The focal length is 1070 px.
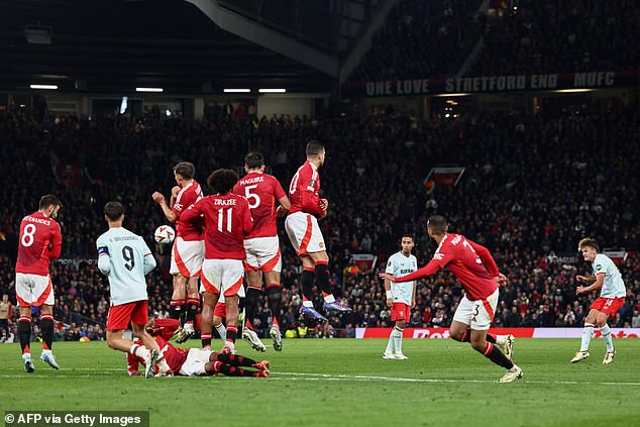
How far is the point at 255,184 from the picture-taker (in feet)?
59.9

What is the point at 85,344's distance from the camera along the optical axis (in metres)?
32.4

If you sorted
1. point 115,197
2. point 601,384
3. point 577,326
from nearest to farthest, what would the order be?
point 601,384 < point 577,326 < point 115,197

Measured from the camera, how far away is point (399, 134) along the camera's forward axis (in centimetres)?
5547

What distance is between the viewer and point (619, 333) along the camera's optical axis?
129 feet

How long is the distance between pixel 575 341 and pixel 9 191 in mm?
27239

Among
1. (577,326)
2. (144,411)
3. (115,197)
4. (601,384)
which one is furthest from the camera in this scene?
(115,197)

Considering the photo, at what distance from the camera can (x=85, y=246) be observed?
47.5 m

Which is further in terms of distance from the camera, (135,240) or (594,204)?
(594,204)

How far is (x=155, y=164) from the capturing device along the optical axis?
53031mm

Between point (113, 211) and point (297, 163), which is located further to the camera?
point (297, 163)

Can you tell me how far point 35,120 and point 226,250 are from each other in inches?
1644

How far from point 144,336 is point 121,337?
33 centimetres

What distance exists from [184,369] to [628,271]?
2983 cm

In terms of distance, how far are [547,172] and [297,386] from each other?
124 ft

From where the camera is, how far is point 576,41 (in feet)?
179

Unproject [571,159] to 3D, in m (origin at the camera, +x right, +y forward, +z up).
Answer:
(11.92, 50.72, 2.53)

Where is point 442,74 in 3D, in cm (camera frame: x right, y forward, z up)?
(656, 5731, 745)

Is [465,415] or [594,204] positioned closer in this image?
[465,415]

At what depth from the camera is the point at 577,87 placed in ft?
178

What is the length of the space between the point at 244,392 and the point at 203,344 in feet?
12.9

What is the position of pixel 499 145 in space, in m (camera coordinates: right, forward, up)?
(8.88, 53.06, 3.35)

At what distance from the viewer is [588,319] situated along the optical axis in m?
22.7
